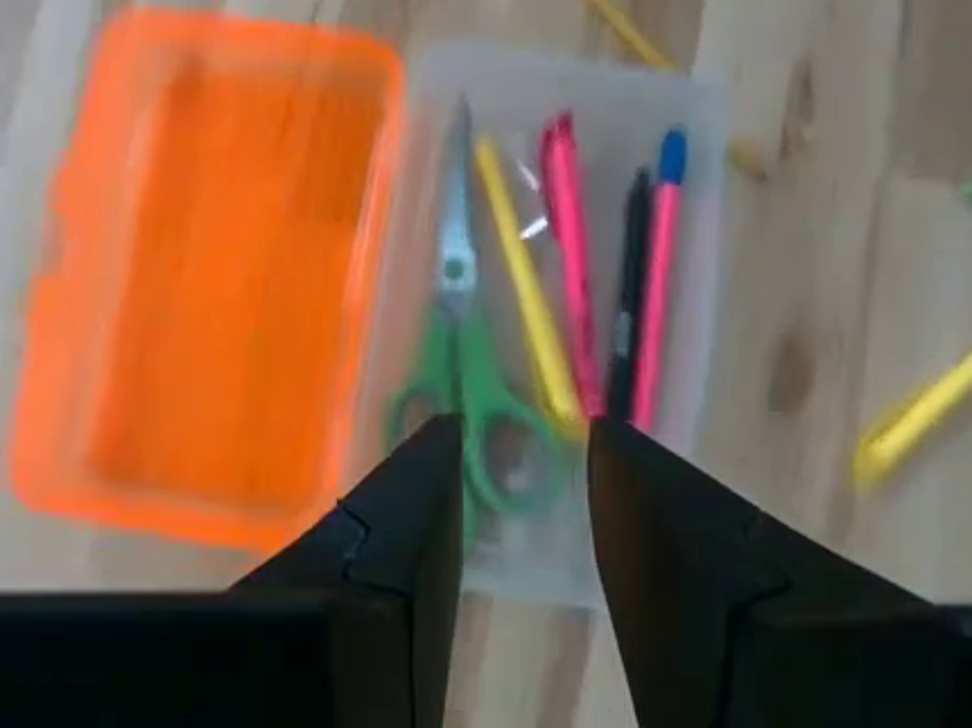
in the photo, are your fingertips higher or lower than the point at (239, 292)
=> Lower
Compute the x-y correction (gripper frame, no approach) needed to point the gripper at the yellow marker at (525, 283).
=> Right: 1.3 cm / down: 3.4 cm
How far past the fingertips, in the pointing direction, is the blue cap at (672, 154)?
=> 22.9 cm
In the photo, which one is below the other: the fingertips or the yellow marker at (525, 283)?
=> The fingertips
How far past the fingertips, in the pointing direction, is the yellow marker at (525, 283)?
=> 20.5 cm
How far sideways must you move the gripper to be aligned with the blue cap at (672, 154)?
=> Right: 7.8 cm
